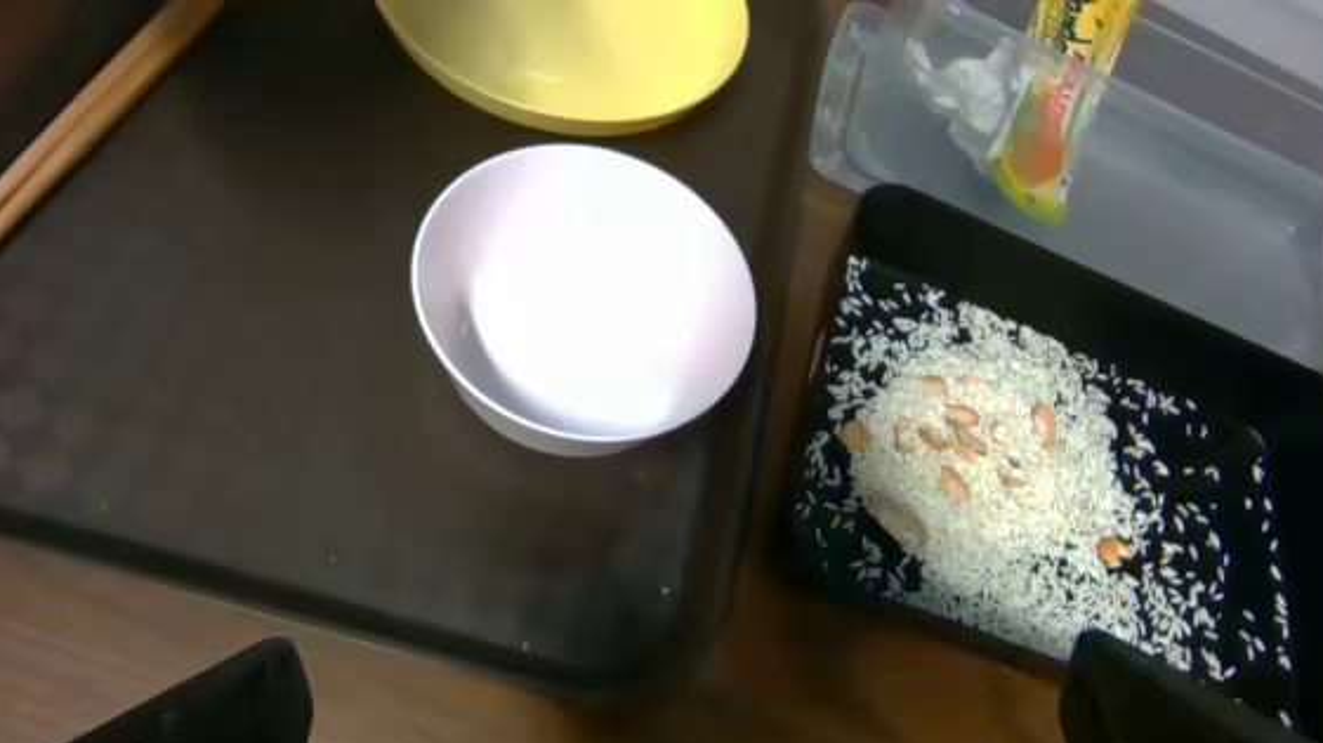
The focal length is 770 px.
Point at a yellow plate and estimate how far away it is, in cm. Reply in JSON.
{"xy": [578, 67], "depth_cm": 36.5}
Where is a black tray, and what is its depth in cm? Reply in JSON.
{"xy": [196, 416], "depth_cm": 25.8}
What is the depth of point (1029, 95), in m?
0.37
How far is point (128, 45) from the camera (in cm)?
30.5
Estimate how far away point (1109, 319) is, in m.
0.37
